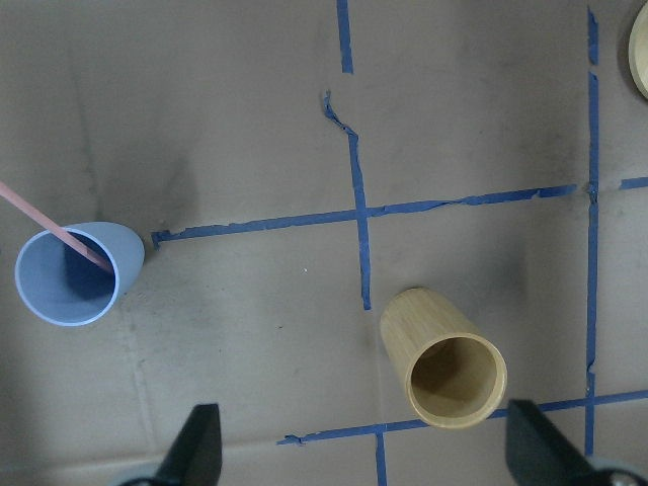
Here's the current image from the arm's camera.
[request] Give the depth of the spot at pixel <78, 395> relative to the camera. Use mm. No need to be exact. Number only.
[reply] 491
[request] The spot at pixel <521, 439> or the spot at pixel <246, 414>: which one is nearer the camera?
[reply] spot at pixel <521, 439>
[request] Which of the spot at pixel <488, 87> and the spot at pixel <375, 455> is the camera farther from?
[reply] spot at pixel <375, 455>
